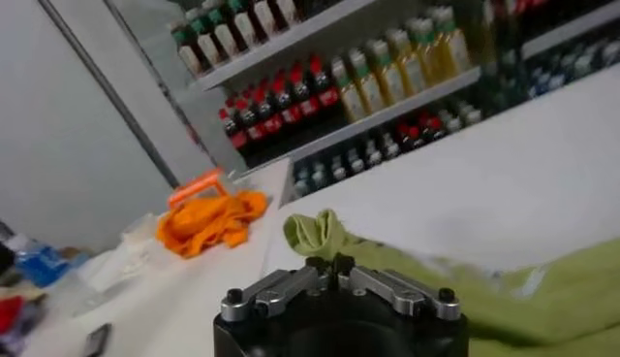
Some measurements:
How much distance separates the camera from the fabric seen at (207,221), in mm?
From the lens, the fabric seen at (207,221) is about 700 mm away.
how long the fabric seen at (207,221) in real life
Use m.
Lengthwise, the fabric seen at (207,221) comes in at around 0.242 m.
